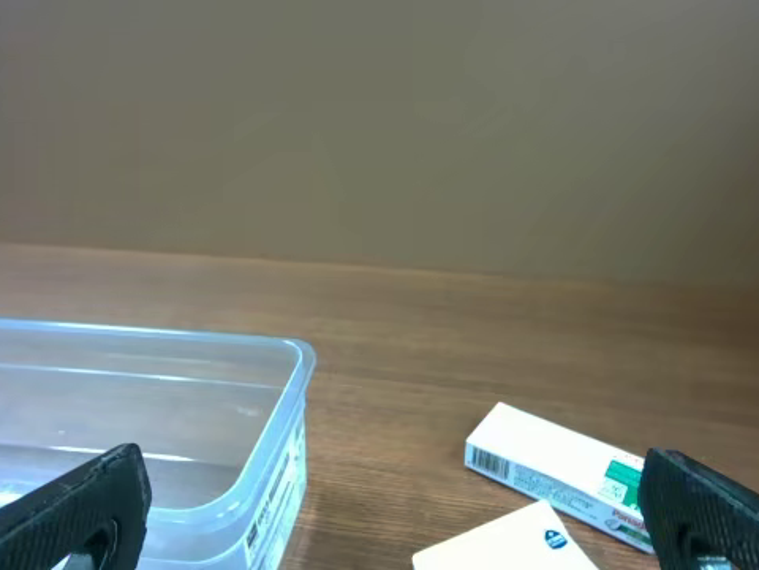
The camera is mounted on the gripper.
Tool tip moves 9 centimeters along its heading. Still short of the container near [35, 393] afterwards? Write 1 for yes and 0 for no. 1
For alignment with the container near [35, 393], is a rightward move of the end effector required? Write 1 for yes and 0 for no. 0
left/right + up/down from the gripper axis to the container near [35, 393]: left by 24.3 centimeters, down by 13.1 centimeters
